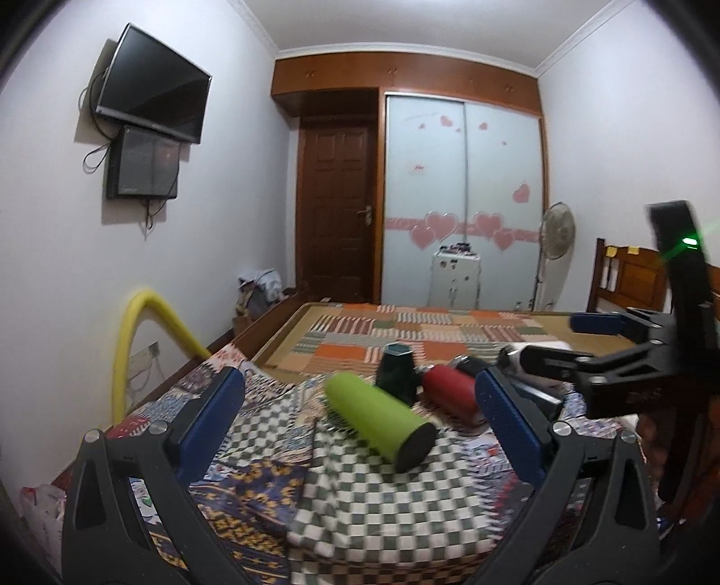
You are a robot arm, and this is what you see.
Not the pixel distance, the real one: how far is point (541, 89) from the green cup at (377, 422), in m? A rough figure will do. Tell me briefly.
The green cup at (377, 422) lies at a distance from point (541, 89) of about 3.05 meters.

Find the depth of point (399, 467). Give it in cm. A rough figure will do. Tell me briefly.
Measured from the camera, point (399, 467) is 26 centimeters away.

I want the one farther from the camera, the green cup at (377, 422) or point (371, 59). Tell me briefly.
Depth comparison of the green cup at (377, 422) and point (371, 59): the farther is point (371, 59).

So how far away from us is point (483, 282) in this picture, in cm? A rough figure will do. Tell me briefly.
Point (483, 282) lies at roughly 226 centimeters from the camera.

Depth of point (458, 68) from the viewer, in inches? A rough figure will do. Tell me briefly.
The distance from the camera to point (458, 68) is 71 inches.

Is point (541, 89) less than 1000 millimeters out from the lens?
no

